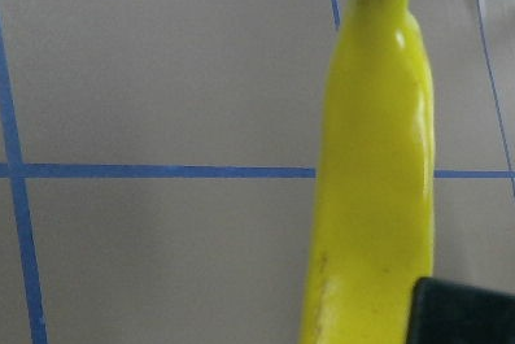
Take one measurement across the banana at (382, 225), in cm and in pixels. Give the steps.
True size ≈ 2.8 cm
Edges: (314, 223), (432, 227)
Apparent size = sqrt((432 - 314)^2 + (227 - 223)^2) = 118 px
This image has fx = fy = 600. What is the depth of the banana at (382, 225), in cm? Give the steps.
Distance from the camera = focal length * true size / apparent size = 600 * 2.8 / 118 = 14.2 cm
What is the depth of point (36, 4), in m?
0.44
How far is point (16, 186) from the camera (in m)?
0.41
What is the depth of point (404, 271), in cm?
13.7
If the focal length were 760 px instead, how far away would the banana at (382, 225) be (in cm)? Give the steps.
Distance from the camera = focal length * true size / apparent size = 760 * 2.8 / 118 = 18.0 cm
